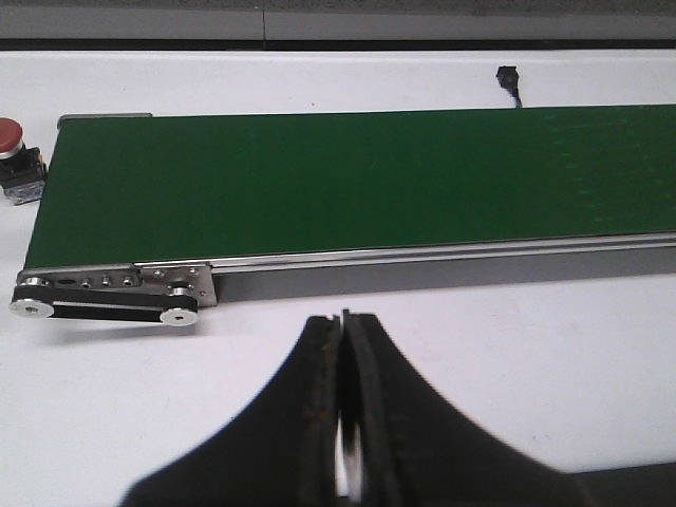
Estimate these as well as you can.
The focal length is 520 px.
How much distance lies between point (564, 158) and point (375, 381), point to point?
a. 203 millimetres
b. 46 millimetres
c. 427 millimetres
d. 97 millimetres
c. 427 millimetres
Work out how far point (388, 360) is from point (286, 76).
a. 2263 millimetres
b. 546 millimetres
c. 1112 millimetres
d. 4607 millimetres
b. 546 millimetres
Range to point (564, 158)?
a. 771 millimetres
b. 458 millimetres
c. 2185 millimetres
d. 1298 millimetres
b. 458 millimetres
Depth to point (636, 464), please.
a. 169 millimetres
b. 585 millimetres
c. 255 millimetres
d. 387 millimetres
d. 387 millimetres
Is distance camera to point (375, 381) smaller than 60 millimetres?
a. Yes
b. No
b. No
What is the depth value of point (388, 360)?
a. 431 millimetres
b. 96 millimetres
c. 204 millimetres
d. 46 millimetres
b. 96 millimetres
